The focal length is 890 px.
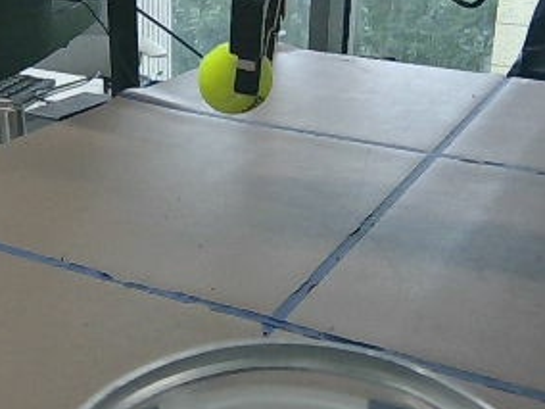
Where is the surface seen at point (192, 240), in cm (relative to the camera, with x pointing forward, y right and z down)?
(72.4, -6.4, 2.9)

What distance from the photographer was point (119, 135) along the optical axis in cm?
97.8

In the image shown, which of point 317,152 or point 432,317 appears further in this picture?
point 317,152

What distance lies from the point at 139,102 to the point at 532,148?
469 mm

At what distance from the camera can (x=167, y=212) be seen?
778 millimetres

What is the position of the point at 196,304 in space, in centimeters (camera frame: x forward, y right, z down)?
(62.6, -5.3, 6.9)

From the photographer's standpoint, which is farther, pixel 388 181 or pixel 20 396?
pixel 388 181

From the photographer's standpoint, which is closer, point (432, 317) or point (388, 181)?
point (432, 317)

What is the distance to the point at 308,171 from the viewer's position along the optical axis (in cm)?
88.5

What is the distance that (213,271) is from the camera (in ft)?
2.212

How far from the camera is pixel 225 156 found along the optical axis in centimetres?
92.0

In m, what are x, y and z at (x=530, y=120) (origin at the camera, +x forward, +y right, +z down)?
(1.087, 0.314, -0.103)

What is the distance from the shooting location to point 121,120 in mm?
1032

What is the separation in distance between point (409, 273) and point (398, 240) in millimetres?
60

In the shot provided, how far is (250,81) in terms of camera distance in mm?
726

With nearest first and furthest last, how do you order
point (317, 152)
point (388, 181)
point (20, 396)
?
point (20, 396), point (388, 181), point (317, 152)

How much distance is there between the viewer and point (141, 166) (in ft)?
2.909

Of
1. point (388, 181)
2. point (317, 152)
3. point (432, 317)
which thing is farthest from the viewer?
point (317, 152)

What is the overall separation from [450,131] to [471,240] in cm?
31.2

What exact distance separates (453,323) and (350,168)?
31.5cm

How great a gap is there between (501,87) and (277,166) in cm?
46.9

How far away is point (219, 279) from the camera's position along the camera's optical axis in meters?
0.661

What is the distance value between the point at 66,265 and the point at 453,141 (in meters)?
0.498
